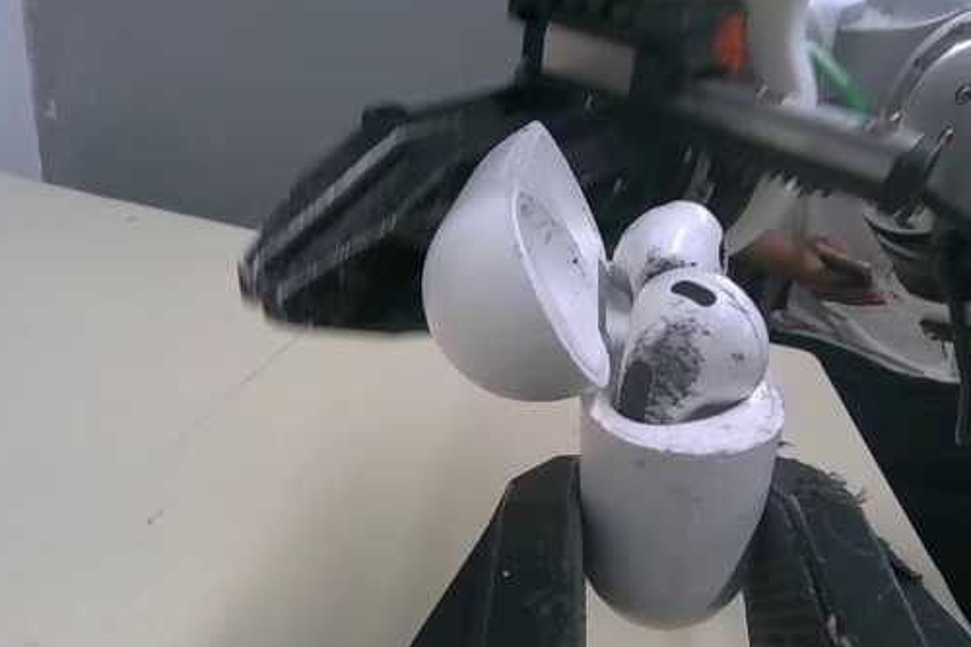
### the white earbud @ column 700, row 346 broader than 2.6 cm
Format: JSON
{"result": false}

